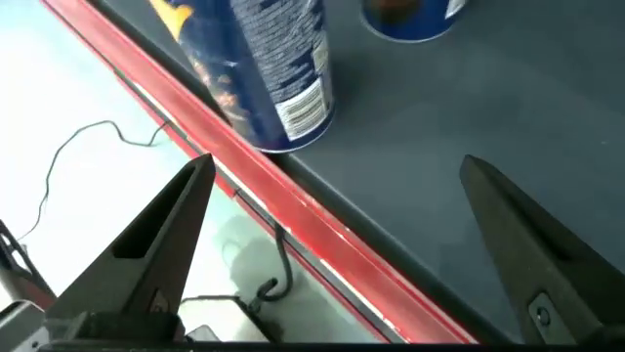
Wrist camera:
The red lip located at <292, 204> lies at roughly 0.187 metres from the camera.
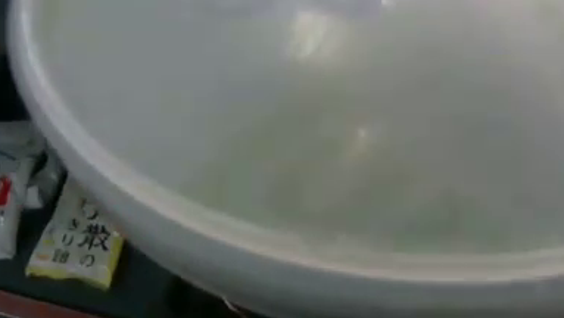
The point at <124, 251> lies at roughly 0.604 metres from the camera.
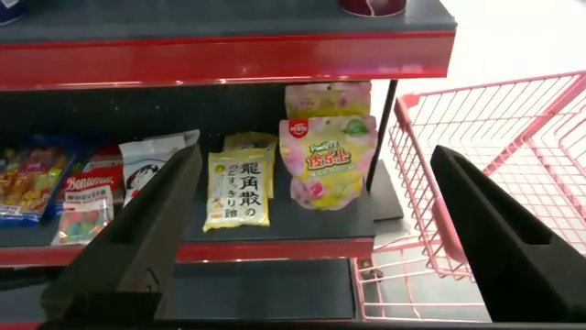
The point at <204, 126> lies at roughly 0.743 metres from the camera.
